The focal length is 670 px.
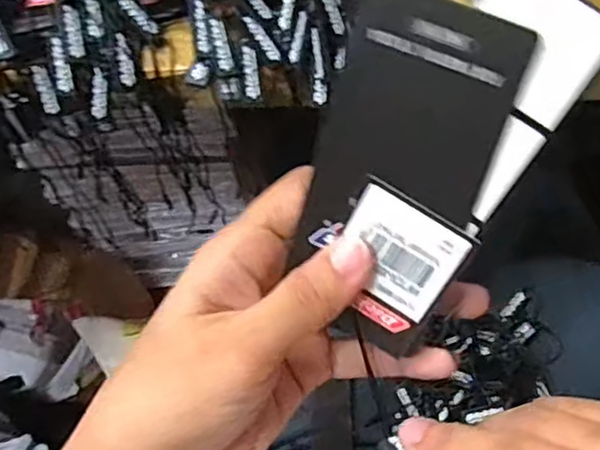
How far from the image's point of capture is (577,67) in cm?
16.6

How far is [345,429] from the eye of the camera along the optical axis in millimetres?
403

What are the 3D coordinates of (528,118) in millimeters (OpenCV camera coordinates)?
(63, -29, 174)

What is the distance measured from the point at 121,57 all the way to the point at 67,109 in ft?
0.12

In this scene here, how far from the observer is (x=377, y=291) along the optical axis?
209 mm

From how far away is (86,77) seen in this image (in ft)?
1.05

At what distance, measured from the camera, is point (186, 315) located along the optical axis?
0.20 metres

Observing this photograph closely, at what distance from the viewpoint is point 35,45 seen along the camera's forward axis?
1.047 feet

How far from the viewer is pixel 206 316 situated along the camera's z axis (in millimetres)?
199

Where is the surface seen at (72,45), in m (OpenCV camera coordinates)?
(-0.098, -0.079, 0.314)

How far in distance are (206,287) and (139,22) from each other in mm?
168

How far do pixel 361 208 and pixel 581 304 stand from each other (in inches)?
11.38

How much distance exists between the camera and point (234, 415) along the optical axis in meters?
0.19

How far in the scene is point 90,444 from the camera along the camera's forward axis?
20.4 centimetres

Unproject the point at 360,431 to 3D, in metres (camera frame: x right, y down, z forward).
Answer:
(0.039, 0.126, 0.404)
